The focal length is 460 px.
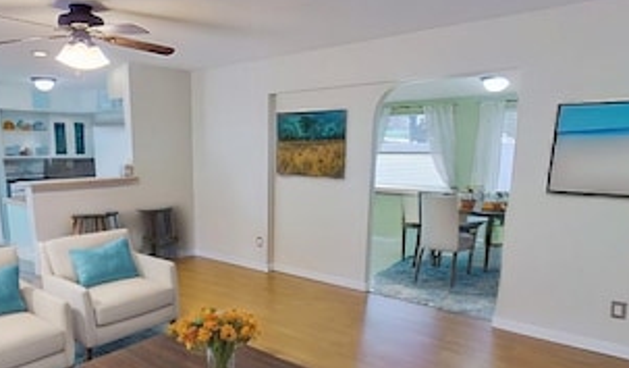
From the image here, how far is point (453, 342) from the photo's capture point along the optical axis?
347 centimetres

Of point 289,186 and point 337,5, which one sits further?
point 289,186

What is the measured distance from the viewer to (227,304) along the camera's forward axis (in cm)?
405

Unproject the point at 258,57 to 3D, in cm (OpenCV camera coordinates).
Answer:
(-67, -131, 497)

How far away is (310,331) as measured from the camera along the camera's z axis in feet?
11.6

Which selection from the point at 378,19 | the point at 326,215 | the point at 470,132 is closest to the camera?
the point at 378,19

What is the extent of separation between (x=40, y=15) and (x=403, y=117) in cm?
565

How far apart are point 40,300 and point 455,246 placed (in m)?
3.82

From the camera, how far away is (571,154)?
3.49 metres

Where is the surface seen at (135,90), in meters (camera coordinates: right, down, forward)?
(-2.13, -1.06, 5.16)

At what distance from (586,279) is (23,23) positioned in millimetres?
4534

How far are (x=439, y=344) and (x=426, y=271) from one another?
202 centimetres

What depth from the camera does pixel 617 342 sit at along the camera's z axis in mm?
3389

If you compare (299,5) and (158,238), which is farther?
(158,238)

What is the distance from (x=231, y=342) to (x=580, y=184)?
109 inches

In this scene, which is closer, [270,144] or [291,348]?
[291,348]

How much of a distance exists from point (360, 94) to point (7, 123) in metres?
5.65

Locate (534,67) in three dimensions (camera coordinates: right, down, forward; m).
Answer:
(1.49, -0.79, 3.60)

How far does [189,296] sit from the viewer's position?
4.25 metres

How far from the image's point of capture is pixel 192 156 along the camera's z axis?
5.81m

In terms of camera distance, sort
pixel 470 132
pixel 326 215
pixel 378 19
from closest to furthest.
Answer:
pixel 378 19 → pixel 326 215 → pixel 470 132

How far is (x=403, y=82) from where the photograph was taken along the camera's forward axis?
427 cm

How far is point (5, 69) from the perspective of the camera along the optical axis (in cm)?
525
